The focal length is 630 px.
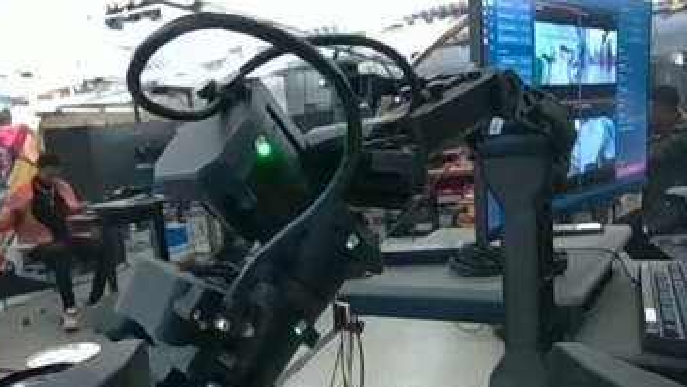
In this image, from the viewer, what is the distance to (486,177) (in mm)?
600

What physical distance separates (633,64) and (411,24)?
12.737ft

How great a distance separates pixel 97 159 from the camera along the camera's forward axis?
13.651 ft

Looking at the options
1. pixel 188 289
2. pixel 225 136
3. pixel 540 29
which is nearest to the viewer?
pixel 188 289

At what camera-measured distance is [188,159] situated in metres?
0.323

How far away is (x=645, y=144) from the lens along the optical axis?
1.482 metres

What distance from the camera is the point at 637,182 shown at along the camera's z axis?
1448mm

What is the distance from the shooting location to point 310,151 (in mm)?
361

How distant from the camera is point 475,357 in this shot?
3.379 m

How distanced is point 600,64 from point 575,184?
9.66 inches

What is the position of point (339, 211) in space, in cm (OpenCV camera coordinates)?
(-0.3, 1.1, 36.7)

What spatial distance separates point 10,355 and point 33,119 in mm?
2373

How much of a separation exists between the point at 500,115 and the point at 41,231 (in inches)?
181.03

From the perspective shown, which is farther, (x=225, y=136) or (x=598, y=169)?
(x=598, y=169)

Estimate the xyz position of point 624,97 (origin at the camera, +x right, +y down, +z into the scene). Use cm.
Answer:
(57.5, -19.4, 136.6)

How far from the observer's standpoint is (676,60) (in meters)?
5.262

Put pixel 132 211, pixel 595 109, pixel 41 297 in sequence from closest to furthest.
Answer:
1. pixel 595 109
2. pixel 132 211
3. pixel 41 297

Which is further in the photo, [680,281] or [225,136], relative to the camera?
[680,281]

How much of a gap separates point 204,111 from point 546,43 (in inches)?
34.07

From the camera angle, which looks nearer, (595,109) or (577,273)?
(577,273)

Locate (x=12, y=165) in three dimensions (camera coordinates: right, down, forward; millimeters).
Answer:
(-2851, -247, 5221)

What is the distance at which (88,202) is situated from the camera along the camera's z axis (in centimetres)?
426.7

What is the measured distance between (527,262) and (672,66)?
5.353 m
